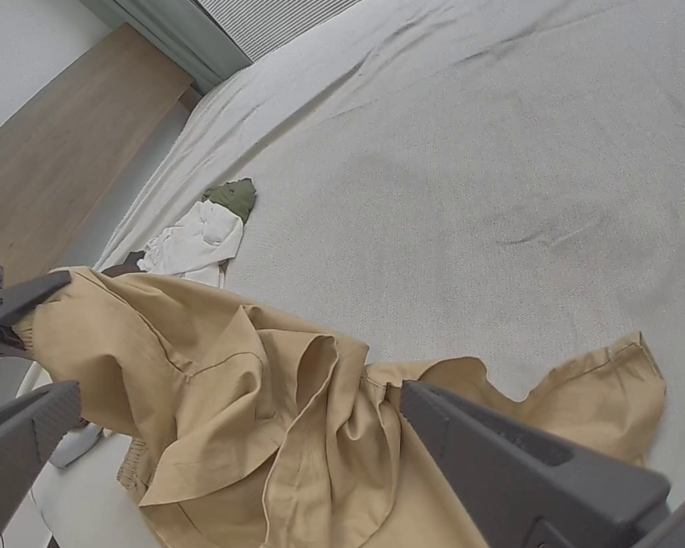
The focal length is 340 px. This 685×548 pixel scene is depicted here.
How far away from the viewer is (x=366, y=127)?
48.2 centimetres

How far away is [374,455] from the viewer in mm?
223

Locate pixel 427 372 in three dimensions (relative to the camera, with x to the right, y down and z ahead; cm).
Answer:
(5.5, 6.2, 22.5)

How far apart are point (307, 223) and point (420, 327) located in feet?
0.696

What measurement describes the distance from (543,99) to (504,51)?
128 millimetres

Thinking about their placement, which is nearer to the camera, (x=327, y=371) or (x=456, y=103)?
(x=327, y=371)

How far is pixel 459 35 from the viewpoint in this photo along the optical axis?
1.573 ft

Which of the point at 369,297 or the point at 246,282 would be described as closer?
the point at 369,297

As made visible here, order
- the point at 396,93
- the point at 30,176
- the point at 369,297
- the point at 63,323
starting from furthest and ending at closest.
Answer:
the point at 30,176 > the point at 396,93 > the point at 369,297 > the point at 63,323

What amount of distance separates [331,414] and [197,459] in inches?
3.45

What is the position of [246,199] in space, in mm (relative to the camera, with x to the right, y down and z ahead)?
(-150, -117, 524)

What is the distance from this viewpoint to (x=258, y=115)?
2.482 feet

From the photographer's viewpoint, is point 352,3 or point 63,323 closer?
point 63,323

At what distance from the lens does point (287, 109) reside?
677 millimetres

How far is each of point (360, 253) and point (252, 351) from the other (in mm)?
179

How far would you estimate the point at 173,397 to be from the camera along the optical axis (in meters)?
0.219

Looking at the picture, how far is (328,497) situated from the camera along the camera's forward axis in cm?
21.4

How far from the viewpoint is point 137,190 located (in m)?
1.029

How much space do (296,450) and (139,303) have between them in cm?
15.2

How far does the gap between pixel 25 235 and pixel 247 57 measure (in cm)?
106.8

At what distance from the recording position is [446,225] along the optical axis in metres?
0.330

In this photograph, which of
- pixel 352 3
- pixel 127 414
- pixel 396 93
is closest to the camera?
pixel 127 414

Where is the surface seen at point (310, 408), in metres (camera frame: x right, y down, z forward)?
(-0.018, 0.088, 0.225)
